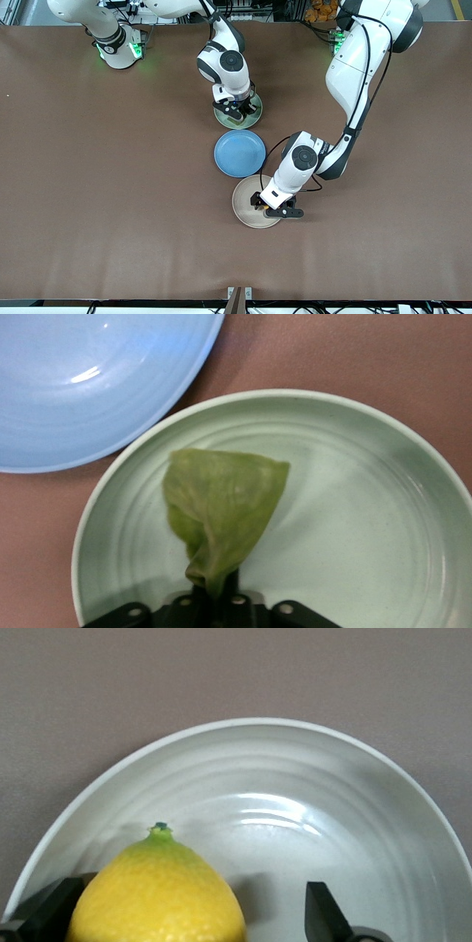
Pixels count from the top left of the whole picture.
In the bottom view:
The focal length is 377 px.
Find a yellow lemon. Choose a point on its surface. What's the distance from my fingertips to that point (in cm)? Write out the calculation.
Where the fingertips would meet: at (195, 899), depth ≈ 16.4 cm
Yellow lemon: at (156, 917), depth ≈ 10.9 cm
Forward = object depth − fingertip depth = 10.9 − 16.4 = -5.5 cm
Right of the fingertips ≈ -0.8 cm
Down from the fingertips ≈ -1.6 cm
Distance = √(forward² + right² + down²) = √((-5.5)² + (-0.8)² + (-1.6)²) = 5.8 cm
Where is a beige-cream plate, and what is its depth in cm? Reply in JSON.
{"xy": [343, 811], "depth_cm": 16.7}
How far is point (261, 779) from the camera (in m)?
0.162
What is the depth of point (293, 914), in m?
0.164
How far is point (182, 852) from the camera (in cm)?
13.1
